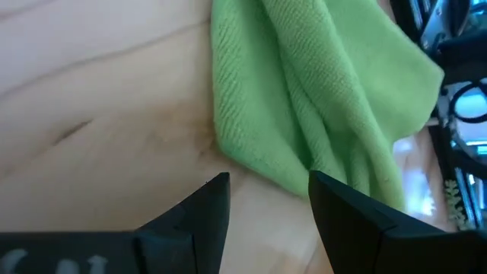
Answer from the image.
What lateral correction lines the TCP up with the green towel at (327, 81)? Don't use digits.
Three centimetres right.
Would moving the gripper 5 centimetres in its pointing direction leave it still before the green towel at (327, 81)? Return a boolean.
False
